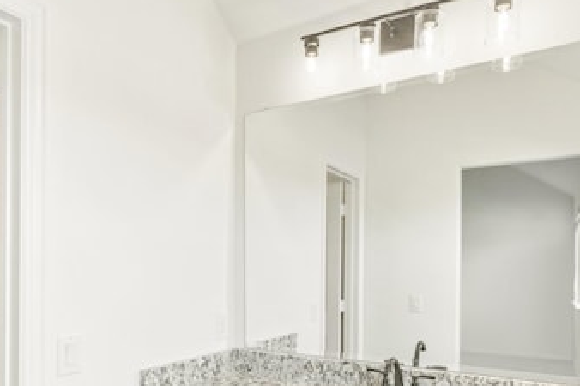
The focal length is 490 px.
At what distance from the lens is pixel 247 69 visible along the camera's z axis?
236cm

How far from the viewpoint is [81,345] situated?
4.95 ft

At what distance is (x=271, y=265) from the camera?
2227 mm

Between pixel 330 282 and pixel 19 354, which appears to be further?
pixel 330 282

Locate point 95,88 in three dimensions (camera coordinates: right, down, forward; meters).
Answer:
(-0.67, -0.35, 1.69)

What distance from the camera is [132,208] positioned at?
1.77m

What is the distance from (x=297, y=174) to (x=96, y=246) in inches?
38.5

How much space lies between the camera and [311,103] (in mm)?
2187

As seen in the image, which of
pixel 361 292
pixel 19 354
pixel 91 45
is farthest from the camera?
pixel 361 292

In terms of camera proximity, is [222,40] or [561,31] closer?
[561,31]

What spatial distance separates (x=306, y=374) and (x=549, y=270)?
3.31 feet

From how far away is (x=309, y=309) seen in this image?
6.97 feet

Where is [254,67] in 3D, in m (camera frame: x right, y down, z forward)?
(-0.17, -0.56, 2.35)

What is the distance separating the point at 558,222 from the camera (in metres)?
1.74

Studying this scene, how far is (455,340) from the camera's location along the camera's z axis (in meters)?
1.82

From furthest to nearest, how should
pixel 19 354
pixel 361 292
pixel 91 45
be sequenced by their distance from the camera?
pixel 361 292
pixel 91 45
pixel 19 354

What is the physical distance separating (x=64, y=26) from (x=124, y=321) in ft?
3.27

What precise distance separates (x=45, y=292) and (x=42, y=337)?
135 millimetres

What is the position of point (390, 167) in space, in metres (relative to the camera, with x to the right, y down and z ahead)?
(0.41, -0.09, 2.08)

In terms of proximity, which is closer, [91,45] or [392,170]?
[91,45]

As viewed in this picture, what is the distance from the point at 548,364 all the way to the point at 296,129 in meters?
1.35

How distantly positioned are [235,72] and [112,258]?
113 cm

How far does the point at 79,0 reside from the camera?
5.52ft
